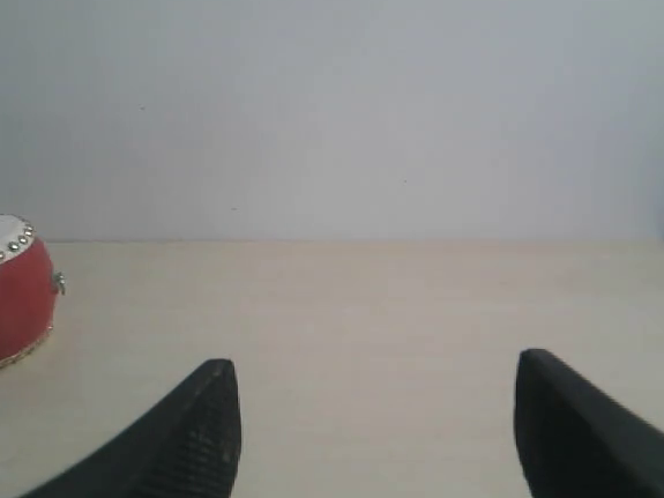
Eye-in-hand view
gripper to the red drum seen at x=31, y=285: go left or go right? left
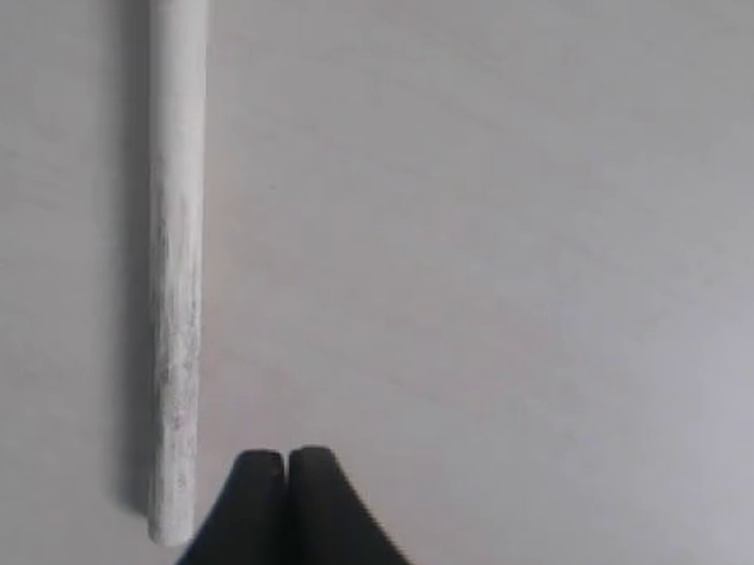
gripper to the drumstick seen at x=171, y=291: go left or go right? left
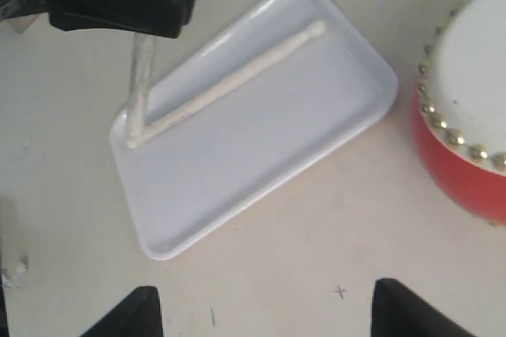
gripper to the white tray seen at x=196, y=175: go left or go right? left
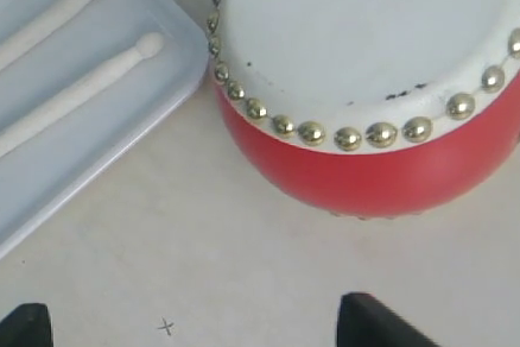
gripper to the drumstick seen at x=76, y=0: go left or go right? left
